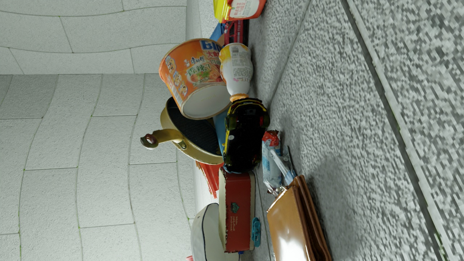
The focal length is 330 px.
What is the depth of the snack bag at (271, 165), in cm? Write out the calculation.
Opposite edges: (269, 130), (273, 195)
Real span parallel to the image plane ≈ 9.7 cm
Apparent span = √((273 - 269)² + (195 - 130)²) = 65 px
Depth = focal length × real span / apparent span = 330 × 9.7 / 65 = 49.2 cm
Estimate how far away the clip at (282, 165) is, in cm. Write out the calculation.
Opposite edges: (271, 149), (289, 184)
Real span parallel to the image plane ≈ 5.4 cm
Apparent span = √((289 - 271)² + (184 - 149)²) = 39 px
Depth = focal length × real span / apparent span = 330 × 5.4 / 39 = 45.7 cm
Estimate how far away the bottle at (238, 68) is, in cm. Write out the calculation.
Opposite edges: (232, 43), (241, 98)
Real span parallel to the image plane ≈ 10.6 cm
Apparent span = √((241 - 232)² + (98 - 43)²) = 56 px
Depth = focal length × real span / apparent span = 330 × 10.6 / 56 = 62.5 cm
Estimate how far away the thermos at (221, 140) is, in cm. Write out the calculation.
Opposite edges: (220, 112), (231, 172)
Real span parallel to the image plane ≈ 13.1 cm
Apparent span = √((231 - 220)² + (172 - 112)²) = 61 px
Depth = focal length × real span / apparent span = 330 × 13.1 / 61 = 70.9 cm
